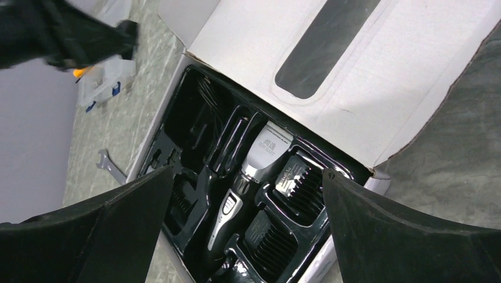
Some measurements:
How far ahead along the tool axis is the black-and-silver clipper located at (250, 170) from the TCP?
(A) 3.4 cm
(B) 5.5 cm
B
